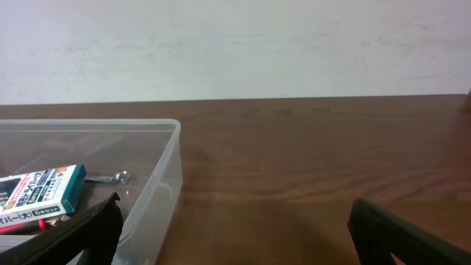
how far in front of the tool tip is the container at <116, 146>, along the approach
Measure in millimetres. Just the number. 223
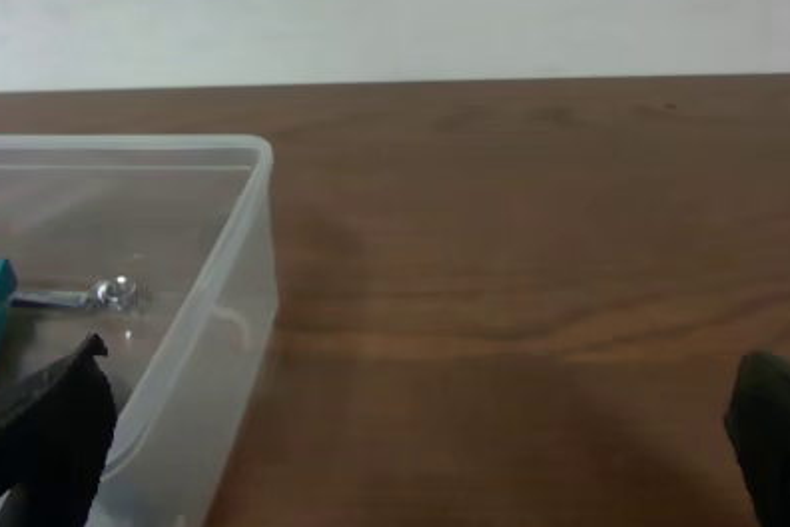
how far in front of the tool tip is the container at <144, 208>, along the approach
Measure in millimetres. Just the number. 220
